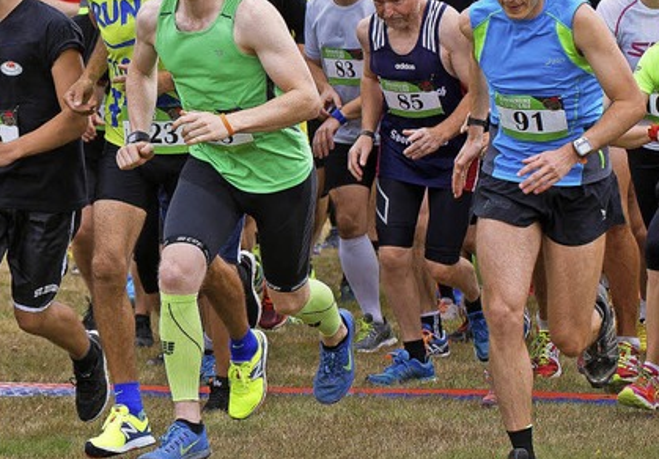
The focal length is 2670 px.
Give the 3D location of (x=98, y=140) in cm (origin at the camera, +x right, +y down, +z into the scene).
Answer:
(-114, -44, 1310)

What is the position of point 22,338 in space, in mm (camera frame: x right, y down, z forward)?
(-1762, 628, 15302)

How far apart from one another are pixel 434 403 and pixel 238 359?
4.90 ft

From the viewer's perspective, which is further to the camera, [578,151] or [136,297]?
[136,297]

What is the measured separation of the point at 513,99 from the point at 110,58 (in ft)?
6.83

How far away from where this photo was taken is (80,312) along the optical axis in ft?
54.9

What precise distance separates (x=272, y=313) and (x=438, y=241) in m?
2.69

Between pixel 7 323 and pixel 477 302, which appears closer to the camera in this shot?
pixel 477 302

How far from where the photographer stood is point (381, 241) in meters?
13.1

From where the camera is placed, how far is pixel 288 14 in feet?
42.6

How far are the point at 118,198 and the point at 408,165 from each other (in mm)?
2400

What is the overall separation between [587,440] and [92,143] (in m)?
3.49

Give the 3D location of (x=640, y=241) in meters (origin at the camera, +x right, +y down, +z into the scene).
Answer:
(1.63, 0.06, 14.01)

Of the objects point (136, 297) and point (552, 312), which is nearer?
point (552, 312)

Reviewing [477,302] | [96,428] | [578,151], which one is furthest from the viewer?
[477,302]

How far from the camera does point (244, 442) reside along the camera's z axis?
10865mm

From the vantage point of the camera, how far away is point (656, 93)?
37.2 feet

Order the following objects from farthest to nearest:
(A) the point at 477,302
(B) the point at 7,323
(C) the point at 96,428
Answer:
(B) the point at 7,323
(A) the point at 477,302
(C) the point at 96,428

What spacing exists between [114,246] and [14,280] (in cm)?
42

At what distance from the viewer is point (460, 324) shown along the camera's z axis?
15558 millimetres

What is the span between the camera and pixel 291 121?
9497mm

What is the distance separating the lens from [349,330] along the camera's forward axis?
1160cm

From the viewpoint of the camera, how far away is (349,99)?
14274 millimetres
